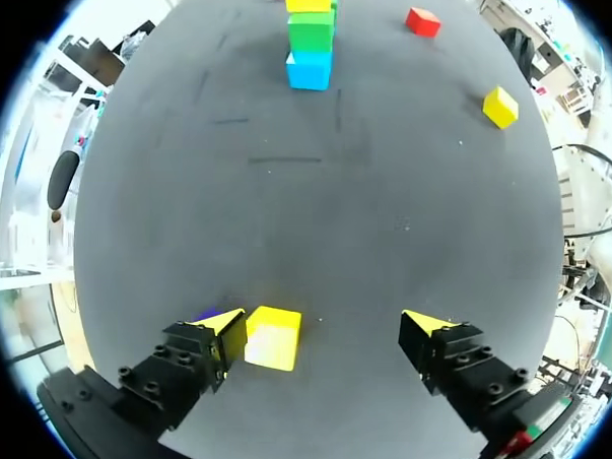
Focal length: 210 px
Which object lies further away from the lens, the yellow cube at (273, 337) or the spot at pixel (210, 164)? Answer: The spot at pixel (210, 164), I'd say.
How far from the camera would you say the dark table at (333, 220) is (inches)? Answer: Around 5.6 in.
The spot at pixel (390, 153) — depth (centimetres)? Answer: Approximately 14.2 cm.
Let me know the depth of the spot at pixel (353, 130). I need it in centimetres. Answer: Approximately 14.5 cm.
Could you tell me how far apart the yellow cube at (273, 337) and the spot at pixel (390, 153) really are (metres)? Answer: The distance is about 0.146 m.
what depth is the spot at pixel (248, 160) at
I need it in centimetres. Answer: Its depth is about 14.8 cm.
